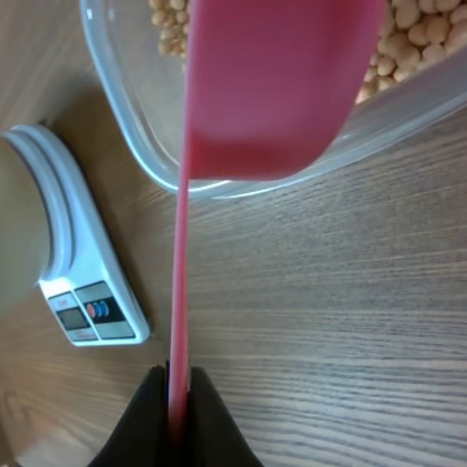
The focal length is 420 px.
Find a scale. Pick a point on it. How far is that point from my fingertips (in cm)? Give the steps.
Where the fingertips would meet: at (177, 387), depth: about 9.5 cm
Scale: at (83, 284), depth: about 37.4 cm
Forward = object depth - fingertip depth = 37.4 - 9.5 = 27.9 cm
Right of the fingertips: about -8.4 cm
Down from the fingertips: about 1.1 cm
Total distance = sqrt(forward^2 + right^2 + down^2) = sqrt(27.9^2 + (-8.4)^2 + 1.1^2) = 29.2 cm
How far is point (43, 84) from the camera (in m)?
0.365
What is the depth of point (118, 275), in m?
0.343
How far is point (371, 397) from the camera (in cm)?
21.6
